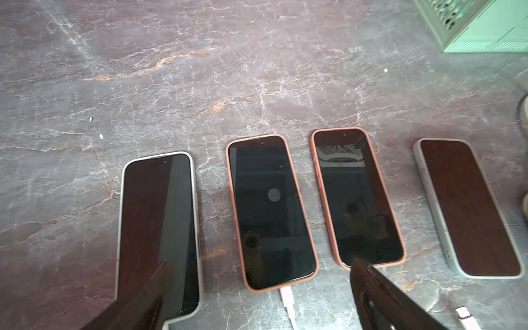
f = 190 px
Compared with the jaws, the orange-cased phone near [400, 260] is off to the right.
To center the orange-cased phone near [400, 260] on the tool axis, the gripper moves 14 centimetres right and 8 centimetres down.
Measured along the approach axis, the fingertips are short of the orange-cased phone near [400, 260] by 6 centimetres.
